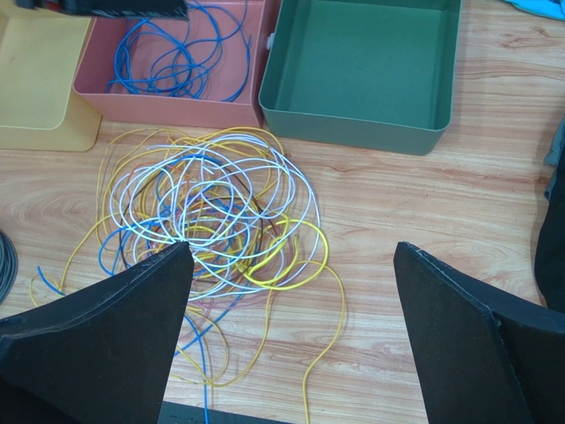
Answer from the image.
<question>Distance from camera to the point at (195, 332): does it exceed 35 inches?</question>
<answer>No</answer>
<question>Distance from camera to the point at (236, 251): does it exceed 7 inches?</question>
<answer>Yes</answer>
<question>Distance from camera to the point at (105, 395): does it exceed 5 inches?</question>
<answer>No</answer>
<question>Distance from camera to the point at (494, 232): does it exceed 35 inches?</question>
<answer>No</answer>
